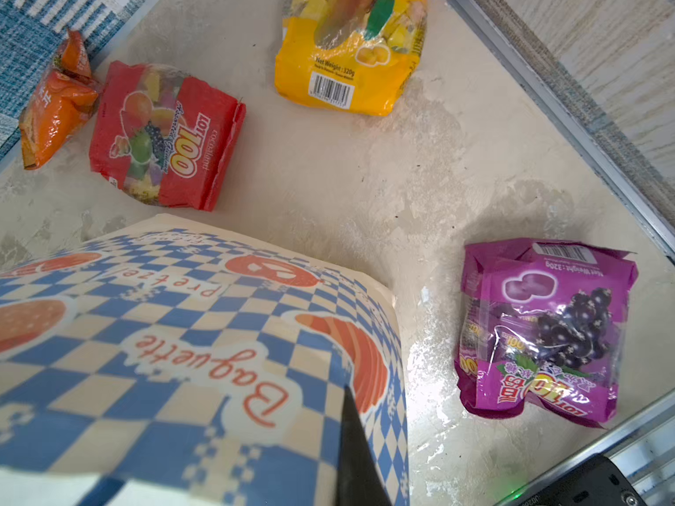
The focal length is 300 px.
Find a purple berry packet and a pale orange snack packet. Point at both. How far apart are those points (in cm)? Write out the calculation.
Purple berry packet: at (545, 290), depth ~ 24.5 cm
Pale orange snack packet: at (63, 102), depth ~ 36.1 cm
Offset in the image plane ~ 53.8 cm
Depth offset = 36.1 - 24.5 = 11.6 cm
Distance = sqrt(offset in the image plane**2 + depth offset**2) = sqrt(53.8**2 + 11.6**2) = 55.0 cm
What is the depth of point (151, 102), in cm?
33.3
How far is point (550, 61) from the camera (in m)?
0.335
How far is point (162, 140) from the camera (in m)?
0.333
